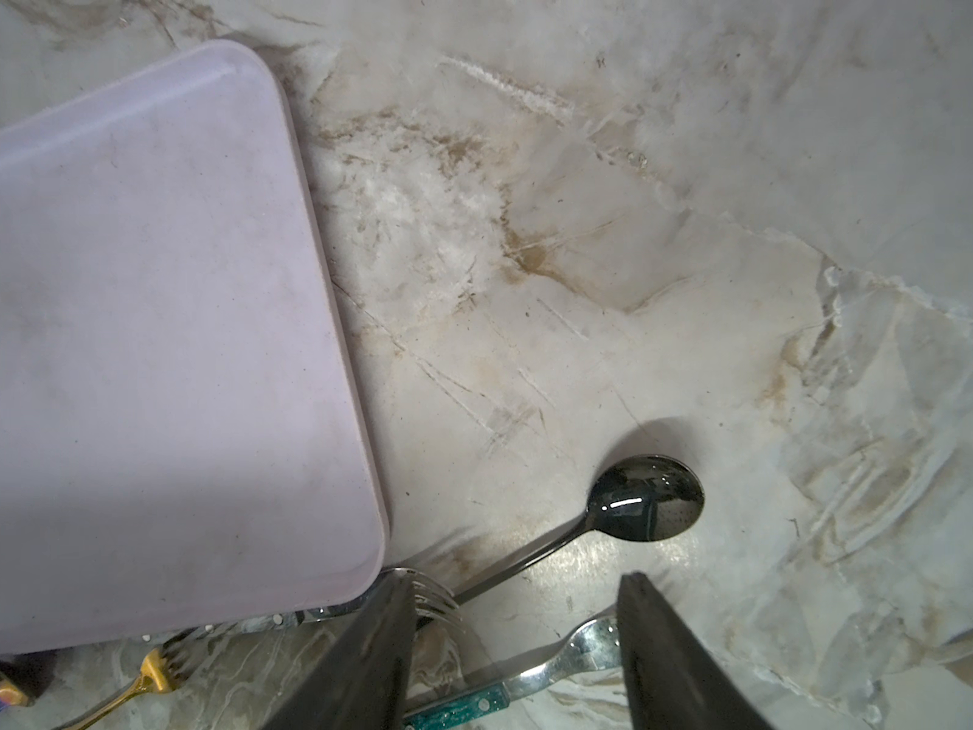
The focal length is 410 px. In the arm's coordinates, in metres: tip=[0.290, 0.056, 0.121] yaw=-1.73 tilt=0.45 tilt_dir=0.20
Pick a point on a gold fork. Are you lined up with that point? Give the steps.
Gold fork: at (163, 675)
Spot straight below the gripper: (557, 462)
Offset right in the picture ≈ -0.233 m
Offset up in the picture ≈ -0.133 m
Picture right, in the arm's axes = (cos(yaw), sin(yaw)) = (cos(-1.73), sin(-1.73)) = (-0.159, -0.987)
Picture up, in the arm's axes = (-sin(yaw), cos(yaw)) = (0.987, -0.159)
Move = offset right × picture right + offset up × picture up = -0.233 × (-0.159, -0.987) + (-0.133) × (0.987, -0.159) = (-0.094, 0.251) m
Goal = tip + move = (0.290, 0.056) + (-0.094, 0.251) = (0.196, 0.307) m
Length of the move = √((-0.094)² + 0.251²) = 0.268 m
Lined up (within 0.02 m)? 0.268 ≥ 0.02, so no
